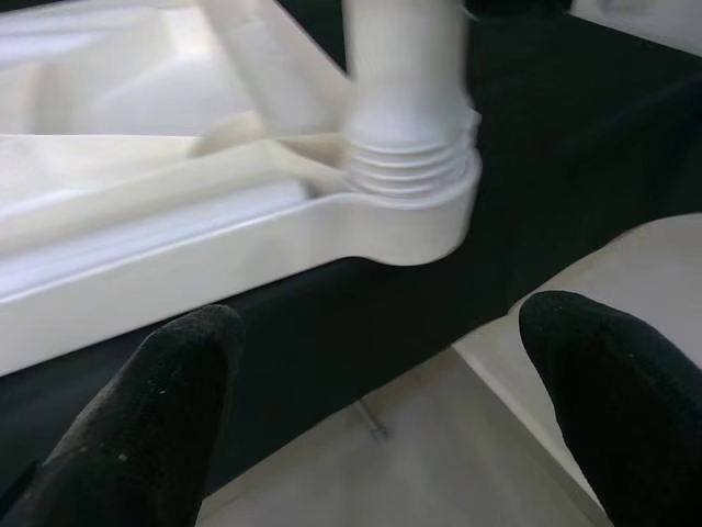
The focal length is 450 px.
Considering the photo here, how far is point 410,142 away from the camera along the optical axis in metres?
0.159

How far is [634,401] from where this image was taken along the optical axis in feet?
0.219

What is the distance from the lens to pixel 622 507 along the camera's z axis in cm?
6.9

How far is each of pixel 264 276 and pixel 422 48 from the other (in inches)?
3.84

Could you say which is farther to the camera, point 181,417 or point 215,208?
point 215,208

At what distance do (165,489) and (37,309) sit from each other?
0.344ft

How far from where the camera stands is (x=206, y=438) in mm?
76

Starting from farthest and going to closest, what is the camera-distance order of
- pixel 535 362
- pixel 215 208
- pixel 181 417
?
pixel 215 208 > pixel 535 362 > pixel 181 417

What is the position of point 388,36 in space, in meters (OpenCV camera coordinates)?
(0.011, -0.077, 0.151)

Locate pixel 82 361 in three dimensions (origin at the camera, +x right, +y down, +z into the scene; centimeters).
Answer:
(-9.4, 3.3, 15.2)

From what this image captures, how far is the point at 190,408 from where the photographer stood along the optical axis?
0.071 meters

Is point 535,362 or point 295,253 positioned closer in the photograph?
point 535,362

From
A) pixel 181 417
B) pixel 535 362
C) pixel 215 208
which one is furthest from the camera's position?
pixel 215 208

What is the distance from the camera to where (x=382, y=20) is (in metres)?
0.151

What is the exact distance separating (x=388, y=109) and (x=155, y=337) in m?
0.108

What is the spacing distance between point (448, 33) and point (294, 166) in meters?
0.069

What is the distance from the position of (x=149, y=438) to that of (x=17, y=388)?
0.383ft

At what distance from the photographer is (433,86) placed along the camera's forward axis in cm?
15.0

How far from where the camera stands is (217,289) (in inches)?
6.41

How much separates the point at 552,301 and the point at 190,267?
0.370 ft

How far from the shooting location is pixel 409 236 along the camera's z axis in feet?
0.578

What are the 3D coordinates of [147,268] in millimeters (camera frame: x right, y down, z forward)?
(-67, 1, 142)

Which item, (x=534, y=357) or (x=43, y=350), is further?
(x=43, y=350)
